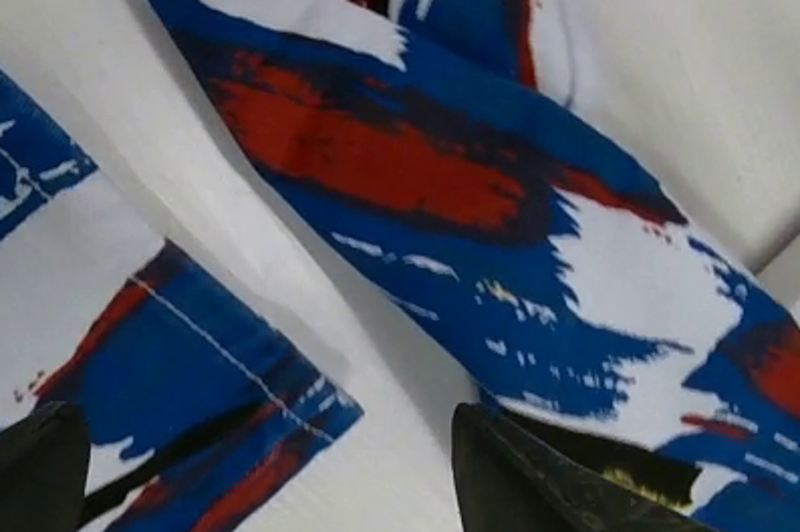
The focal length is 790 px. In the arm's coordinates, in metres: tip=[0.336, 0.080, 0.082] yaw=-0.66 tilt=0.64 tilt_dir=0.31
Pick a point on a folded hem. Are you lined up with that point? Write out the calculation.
Folded hem: pixel (144, 264)
Spot straight below the gripper: (171, 302)
Error right in the image ≈ -0.006 m
Error up in the image ≈ 0.011 m
Image right, in the arm's axes = (cos(yaw), sin(yaw)) = (cos(-0.66), sin(-0.66)) = (0.790, -0.613)
Image up, in the arm's axes = (-sin(yaw), cos(yaw)) = (0.613, 0.790)
Move = error right × image right + error up × image up = -0.006 × (0.790, -0.613) + 0.011 × (0.613, 0.790) = (0.002, 0.012) m
Target = tip + move = (0.336, 0.080) + (0.002, 0.012) = (0.338, 0.092) m
Distance to move = √(0.002² + 0.012²) = 0.012 m
Lined up (within 0.02 m)? 0.012 < 0.02, so yes
